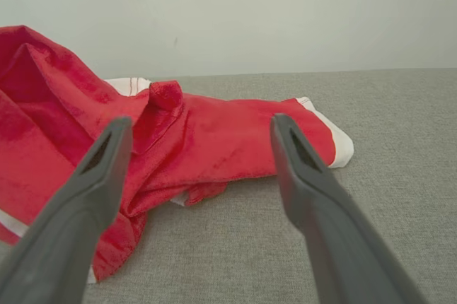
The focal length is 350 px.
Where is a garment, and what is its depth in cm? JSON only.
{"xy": [43, 133], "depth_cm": 20.6}
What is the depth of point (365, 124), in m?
0.33
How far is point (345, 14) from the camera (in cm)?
57.1
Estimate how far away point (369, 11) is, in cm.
56.4
